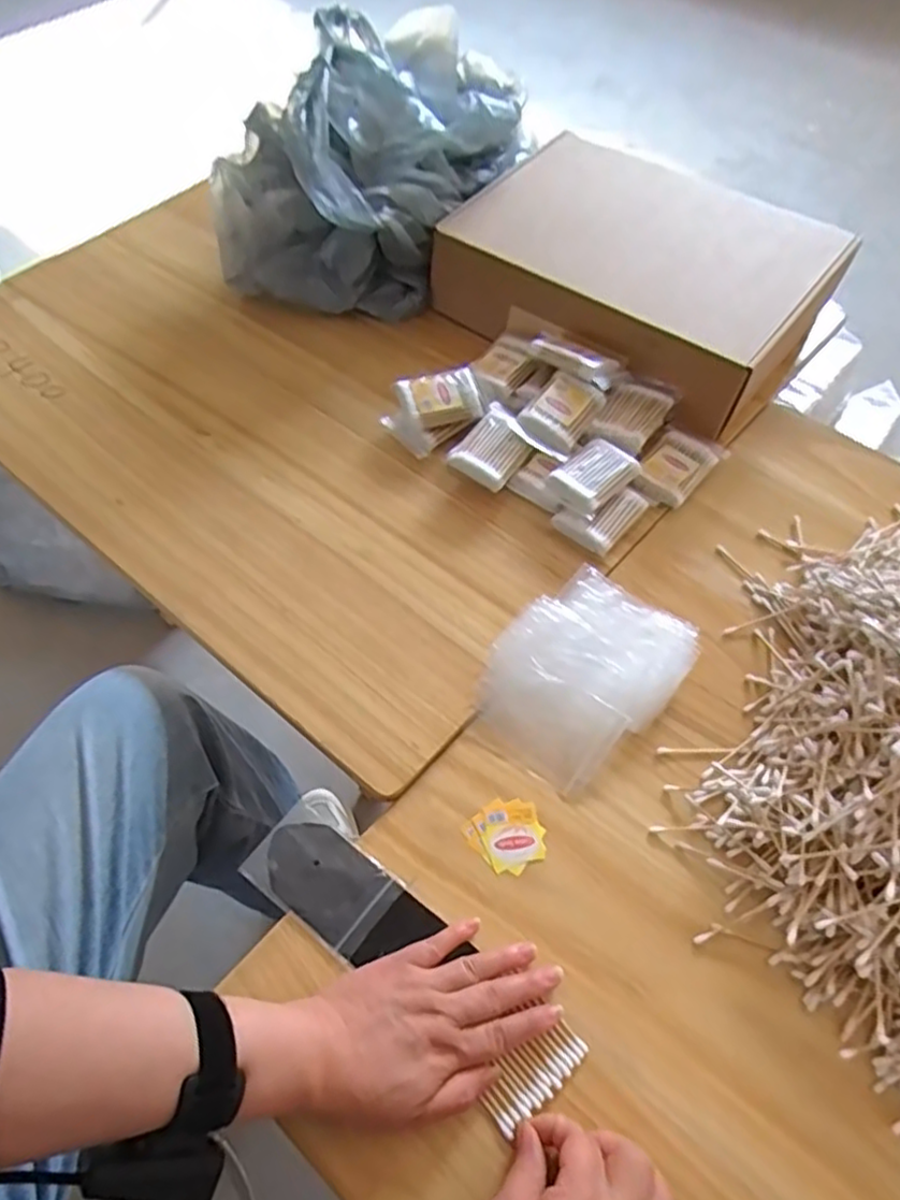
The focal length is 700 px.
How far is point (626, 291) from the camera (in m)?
0.692
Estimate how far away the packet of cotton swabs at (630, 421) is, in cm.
67.9
